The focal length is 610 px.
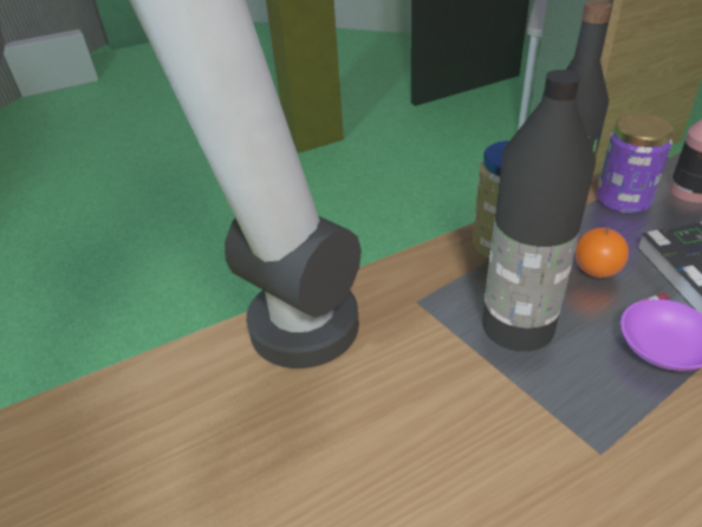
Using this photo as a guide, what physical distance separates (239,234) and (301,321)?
11.9 cm

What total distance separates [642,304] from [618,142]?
25.9 centimetres

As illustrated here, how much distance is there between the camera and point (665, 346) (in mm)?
680

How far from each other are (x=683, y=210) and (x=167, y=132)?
2.332 m

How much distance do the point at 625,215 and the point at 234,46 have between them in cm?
66.2

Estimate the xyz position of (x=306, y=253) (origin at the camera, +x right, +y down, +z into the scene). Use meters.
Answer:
(-0.043, -0.010, 0.602)

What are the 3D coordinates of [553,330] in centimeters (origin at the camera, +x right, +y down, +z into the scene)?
(23.6, 7.8, 69.1)

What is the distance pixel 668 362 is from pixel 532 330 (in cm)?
15.9

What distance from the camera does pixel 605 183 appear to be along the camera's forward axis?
88.5 cm

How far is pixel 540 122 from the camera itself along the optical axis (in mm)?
543

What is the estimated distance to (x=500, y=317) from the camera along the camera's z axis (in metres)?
0.677

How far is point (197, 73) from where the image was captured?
1.502 ft

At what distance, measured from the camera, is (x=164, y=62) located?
463 millimetres

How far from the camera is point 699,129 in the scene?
85.6 cm

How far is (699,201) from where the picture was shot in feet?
2.954

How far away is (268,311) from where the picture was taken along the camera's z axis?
72.1 centimetres

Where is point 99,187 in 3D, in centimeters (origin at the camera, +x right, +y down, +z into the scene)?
(-97.1, -29.3, 242.8)
